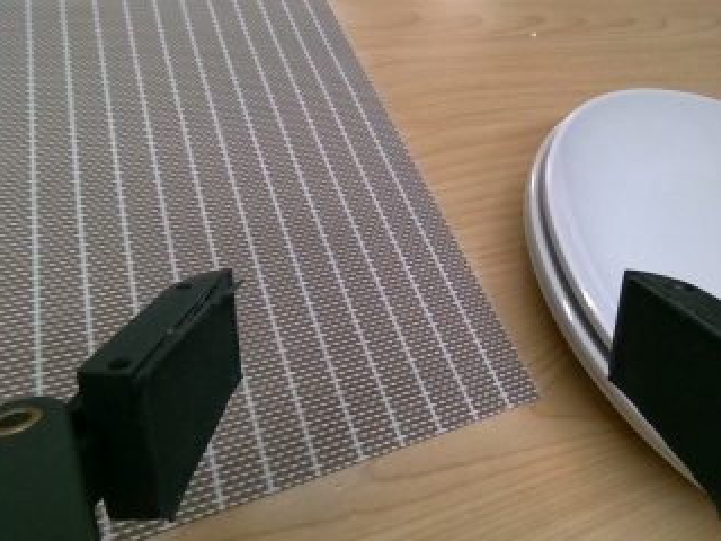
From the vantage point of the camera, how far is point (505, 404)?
6.07 inches

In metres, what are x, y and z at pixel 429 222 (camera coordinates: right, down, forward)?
(0.027, -0.019, 0.192)

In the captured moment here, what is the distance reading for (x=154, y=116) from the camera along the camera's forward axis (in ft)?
0.639

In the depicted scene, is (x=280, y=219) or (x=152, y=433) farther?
(x=280, y=219)

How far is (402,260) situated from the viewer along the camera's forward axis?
0.179 metres

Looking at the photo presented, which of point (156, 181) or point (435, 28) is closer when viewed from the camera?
point (156, 181)

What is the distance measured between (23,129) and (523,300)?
0.191 metres

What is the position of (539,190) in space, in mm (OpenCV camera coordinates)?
(67, -30, 178)

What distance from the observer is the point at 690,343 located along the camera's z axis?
0.073 m

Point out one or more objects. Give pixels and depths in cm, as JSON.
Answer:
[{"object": "plate", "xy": [717, 204], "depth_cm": 21.9}, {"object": "striped placemat", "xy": [185, 170], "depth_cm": 18.3}]

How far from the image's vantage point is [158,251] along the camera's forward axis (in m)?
0.162

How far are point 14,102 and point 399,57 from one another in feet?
0.556

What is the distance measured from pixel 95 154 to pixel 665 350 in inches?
7.29

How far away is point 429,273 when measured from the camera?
0.583 ft

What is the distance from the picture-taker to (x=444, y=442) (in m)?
0.144

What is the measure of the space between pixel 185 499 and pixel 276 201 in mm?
102

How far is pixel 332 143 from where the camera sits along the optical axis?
8.12 inches

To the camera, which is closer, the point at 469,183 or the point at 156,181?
the point at 156,181
